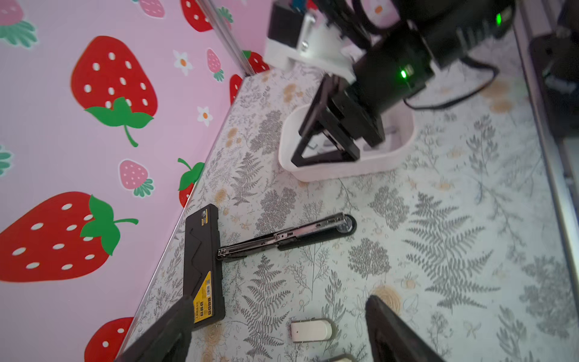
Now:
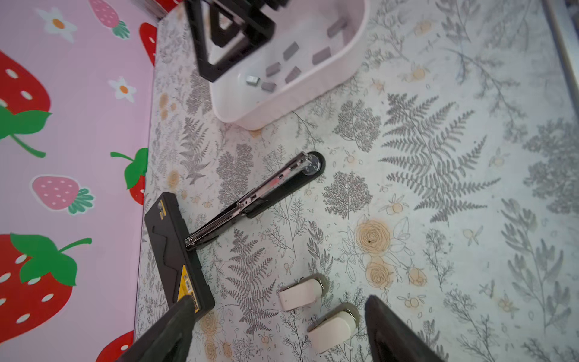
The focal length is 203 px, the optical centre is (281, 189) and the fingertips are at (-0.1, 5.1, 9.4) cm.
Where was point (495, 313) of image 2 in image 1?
out of view
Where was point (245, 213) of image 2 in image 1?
[278, 245]
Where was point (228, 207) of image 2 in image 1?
[265, 235]
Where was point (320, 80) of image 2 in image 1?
[368, 165]
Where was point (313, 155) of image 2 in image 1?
[348, 217]
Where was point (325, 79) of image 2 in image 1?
[371, 165]
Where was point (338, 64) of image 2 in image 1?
[385, 159]
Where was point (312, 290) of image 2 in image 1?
[325, 329]
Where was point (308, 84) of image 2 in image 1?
[357, 165]
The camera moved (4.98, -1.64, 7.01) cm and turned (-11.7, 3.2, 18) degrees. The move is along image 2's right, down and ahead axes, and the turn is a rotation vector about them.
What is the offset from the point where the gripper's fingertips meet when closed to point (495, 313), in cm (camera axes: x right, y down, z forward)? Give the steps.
In image 1: out of view, so can't triangulate
Depth by eye: about 19.2 cm
Right of the camera: about 20.4 cm
Down from the camera: about 10.9 cm
Offset = (right, down, depth) - fingertips = (20.4, 10.9, 19.2) - (-0.1, 5.1, 9.4) = (20.5, 5.8, 9.8) cm
If I closed now, would that point be between the fingertips? no
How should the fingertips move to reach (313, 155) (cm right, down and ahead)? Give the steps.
In image 1: (348, 217)
Lens distortion: small
Without the rotation = (348, 217) rotated by (11.7, -3.2, -18) degrees = (335, 156)
Parallax in x = 335 - 313 = 22 px
Pixels from centre = 335 - 281 = 54 px
Depth = (focal length * move right - pixels from centre * move ahead) / parallax = (203 * 4.98 - 54 * 7.01) / 22 = (1010.94 - 378.54) / 22 = 632.4 / 22 = 28.7 cm
Right of the camera: about 4.5 cm
Down from the camera: about -4.5 cm
Offset = (right, down, depth) - fingertips = (4.5, -4.5, 28.7) - (-0.1, 5.1, 9.4) = (4.6, -9.6, 19.3) cm
If I closed now, would that point be between the fingertips? no
